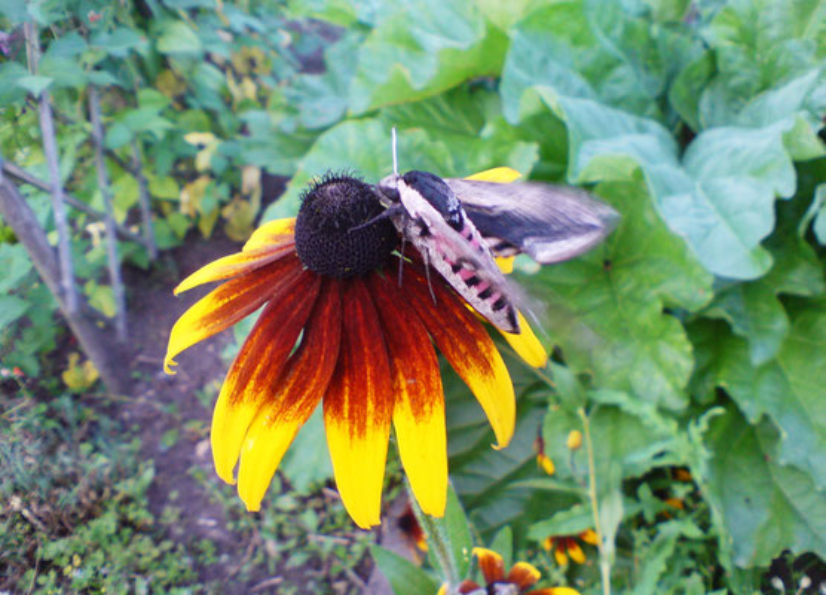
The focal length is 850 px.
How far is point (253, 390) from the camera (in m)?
0.172
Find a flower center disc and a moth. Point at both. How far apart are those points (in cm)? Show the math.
Flower center disc: pixel (340, 231), depth: about 17.2 cm
Moth: pixel (489, 231), depth: about 17.9 cm
Difference across the image: about 3.1 cm
Depth difference = 17.9 - 17.2 = 0.7 cm
Straight-line distance = sqrt(difference across the image^2 + depth difference^2) = sqrt(3.1^2 + 0.7^2) = 3.2 cm
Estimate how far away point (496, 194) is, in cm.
18.1
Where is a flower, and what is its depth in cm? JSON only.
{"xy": [343, 350], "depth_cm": 17.8}
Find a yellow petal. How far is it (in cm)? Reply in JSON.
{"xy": [360, 409], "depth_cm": 17.0}
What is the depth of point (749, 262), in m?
0.260
